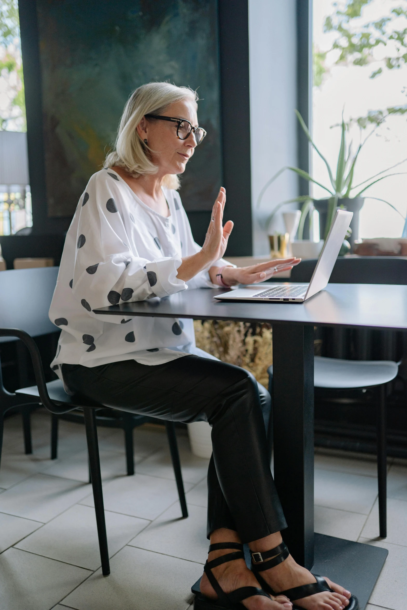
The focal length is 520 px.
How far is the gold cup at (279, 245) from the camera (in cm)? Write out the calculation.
Opposite edges: (278, 233), (278, 258)
Physical size ≈ 11.8 cm
Apparent size = 258 - 233 = 25 px
Distance = focal length × physical size / apparent size = 520 × 11.8 / 25 = 245.4 cm
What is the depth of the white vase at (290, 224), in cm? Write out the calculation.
Opposite edges: (284, 211), (291, 243)
Physical size ≈ 15.9 cm
Apparent size = √((291 - 284)² + (243 - 211)²) = 33 px
Distance = focal length × physical size / apparent size = 520 × 15.9 / 33 = 250.5 cm
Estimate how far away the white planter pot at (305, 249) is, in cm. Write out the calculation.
Opposite edges: (291, 244), (323, 245)
Physical size ≈ 14.7 cm
Apparent size = √((323 - 291)² + (245 - 244)²) = 32 px
Distance = focal length × physical size / apparent size = 520 × 14.7 / 32 = 238.9 cm
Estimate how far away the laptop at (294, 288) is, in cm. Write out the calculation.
Opposite edges: (228, 301), (352, 214)
Physical size ≈ 40.0 cm
Apparent size = √((352 - 228)² + (301 - 214)²) = 151 px
Distance = focal length × physical size / apparent size = 520 × 40.0 / 151 = 137.7 cm
